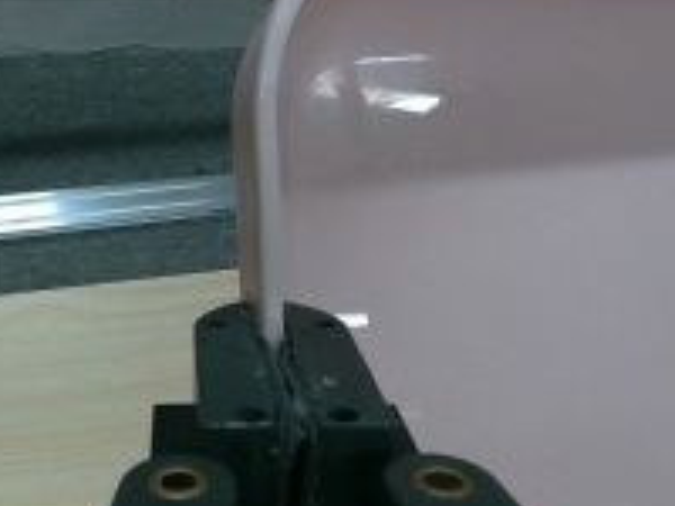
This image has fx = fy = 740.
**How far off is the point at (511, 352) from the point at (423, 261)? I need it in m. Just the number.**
0.034

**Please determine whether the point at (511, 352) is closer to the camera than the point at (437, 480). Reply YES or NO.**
NO

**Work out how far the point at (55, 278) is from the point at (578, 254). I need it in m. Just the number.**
0.989

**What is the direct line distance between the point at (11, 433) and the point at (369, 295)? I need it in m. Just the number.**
0.179

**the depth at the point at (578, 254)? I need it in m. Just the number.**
0.203

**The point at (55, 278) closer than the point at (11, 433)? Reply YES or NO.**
NO

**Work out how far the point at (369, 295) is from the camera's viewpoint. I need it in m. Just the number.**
0.179

